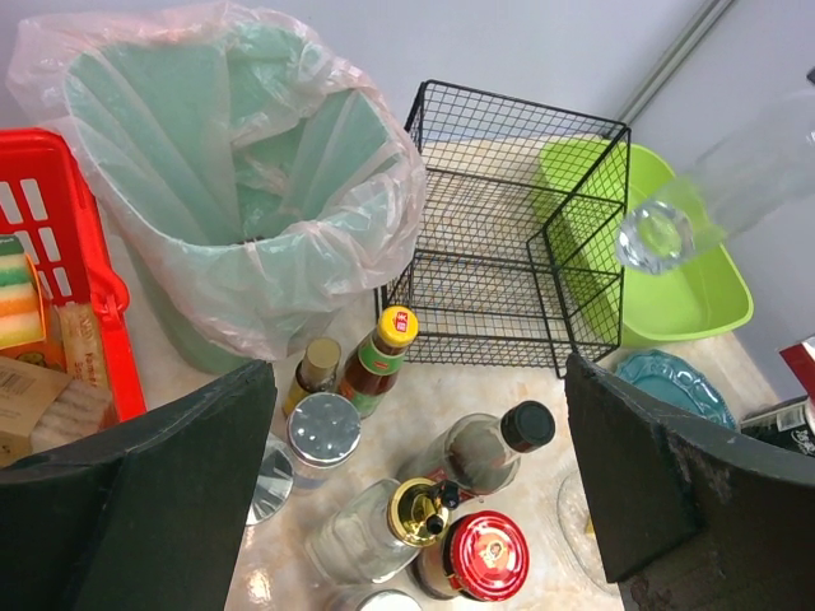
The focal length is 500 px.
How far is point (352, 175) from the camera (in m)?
0.431
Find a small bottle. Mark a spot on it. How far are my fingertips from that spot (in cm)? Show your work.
Where the fingertips would meet: pixel (417, 370), depth ≈ 14.9 cm
Small bottle: pixel (375, 362), depth ≈ 43.6 cm
Forward = object depth - fingertip depth = 43.6 - 14.9 = 28.7 cm
Right of the fingertips ≈ -3.5 cm
Down from the fingertips ≈ 3.0 cm
Total distance = √(forward² + right² + down²) = √(28.7² + (-3.5)² + 3.0²) = 29.1 cm
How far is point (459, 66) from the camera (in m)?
0.725
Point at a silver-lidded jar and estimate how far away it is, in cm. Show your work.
Position in the image: (324, 427)
Opposite edges: (319, 392), (329, 476)
Size in the image = √((329 - 319)² + (476 - 392)²) = 85 px
Physical size ≈ 6.7 cm
Distance = focal length × physical size / size in the image = 500 × 6.7 / 85 = 39.4 cm
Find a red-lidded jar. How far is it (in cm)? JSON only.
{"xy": [479, 563], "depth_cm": 38.5}
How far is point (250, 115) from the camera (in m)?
0.466
